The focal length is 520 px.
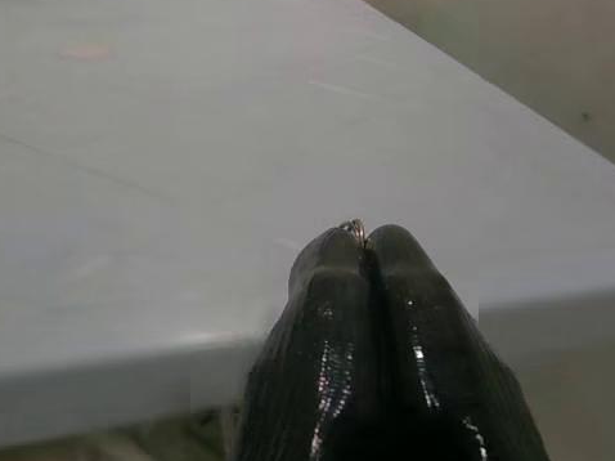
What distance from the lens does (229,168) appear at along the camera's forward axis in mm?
329

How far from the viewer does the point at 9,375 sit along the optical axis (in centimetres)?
19.0

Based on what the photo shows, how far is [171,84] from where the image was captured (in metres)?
0.445

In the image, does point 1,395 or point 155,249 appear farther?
point 155,249

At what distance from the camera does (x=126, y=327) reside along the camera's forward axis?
214mm

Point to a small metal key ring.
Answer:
[350, 224]

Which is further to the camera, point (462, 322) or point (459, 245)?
point (459, 245)

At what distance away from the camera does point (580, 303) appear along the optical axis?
0.248 m

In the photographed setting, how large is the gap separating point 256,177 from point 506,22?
0.674 metres

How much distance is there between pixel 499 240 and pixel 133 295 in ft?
0.629

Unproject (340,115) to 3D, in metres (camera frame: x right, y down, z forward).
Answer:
(0.026, -0.093, 0.415)

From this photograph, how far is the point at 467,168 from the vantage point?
353mm

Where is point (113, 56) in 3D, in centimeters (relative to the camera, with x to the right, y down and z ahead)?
(-18.8, -16.9, 49.9)

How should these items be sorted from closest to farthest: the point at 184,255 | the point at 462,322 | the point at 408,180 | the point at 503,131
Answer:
the point at 462,322 → the point at 184,255 → the point at 408,180 → the point at 503,131

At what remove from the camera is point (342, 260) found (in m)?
0.082

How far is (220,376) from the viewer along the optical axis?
20.6 centimetres

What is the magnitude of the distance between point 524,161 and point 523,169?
0.013 meters

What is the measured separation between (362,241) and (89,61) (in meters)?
0.471
